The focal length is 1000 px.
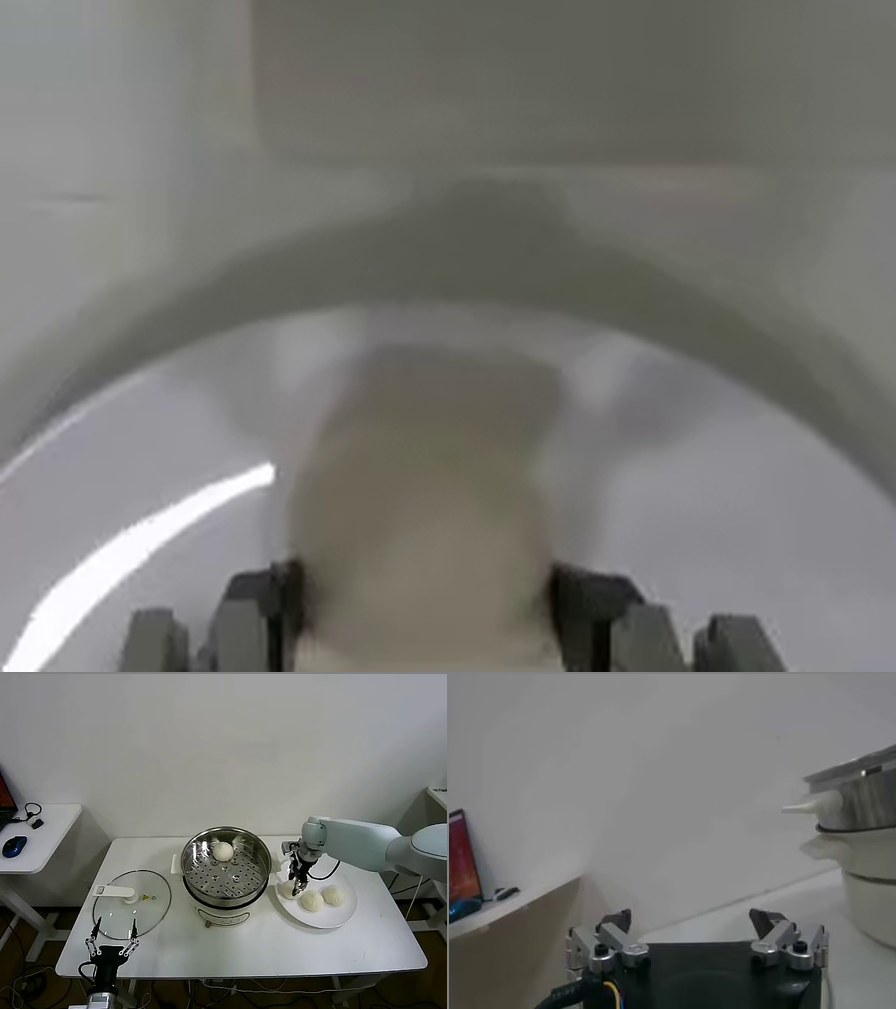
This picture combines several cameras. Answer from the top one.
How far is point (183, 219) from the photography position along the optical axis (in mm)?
264

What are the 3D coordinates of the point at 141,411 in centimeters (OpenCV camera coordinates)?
(-7.5, 1.8, 23.7)

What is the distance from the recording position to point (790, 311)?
0.896 ft

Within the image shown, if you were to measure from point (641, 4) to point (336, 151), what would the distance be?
0.091 meters

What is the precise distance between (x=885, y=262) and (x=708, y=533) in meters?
0.088

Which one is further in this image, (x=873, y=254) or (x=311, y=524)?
(x=873, y=254)

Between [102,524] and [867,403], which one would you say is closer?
[102,524]

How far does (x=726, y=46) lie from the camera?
0.273 metres

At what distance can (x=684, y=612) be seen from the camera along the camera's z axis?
0.857 ft

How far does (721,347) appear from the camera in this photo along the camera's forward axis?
27.2 cm

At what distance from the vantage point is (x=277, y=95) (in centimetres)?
26.6

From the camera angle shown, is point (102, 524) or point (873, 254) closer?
point (102, 524)

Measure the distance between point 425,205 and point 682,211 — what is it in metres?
0.068

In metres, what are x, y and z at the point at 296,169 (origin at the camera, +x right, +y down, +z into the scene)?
(-0.041, -0.045, 0.266)

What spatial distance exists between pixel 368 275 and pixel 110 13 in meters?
0.099

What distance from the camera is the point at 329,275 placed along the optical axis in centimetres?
26.6

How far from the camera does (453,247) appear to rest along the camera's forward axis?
268 mm

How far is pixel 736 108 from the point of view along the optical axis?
0.273m

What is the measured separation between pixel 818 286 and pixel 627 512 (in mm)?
81

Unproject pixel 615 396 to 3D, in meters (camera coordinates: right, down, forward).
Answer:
(0.041, 0.015, 0.250)

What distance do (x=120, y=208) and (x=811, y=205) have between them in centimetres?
18.6
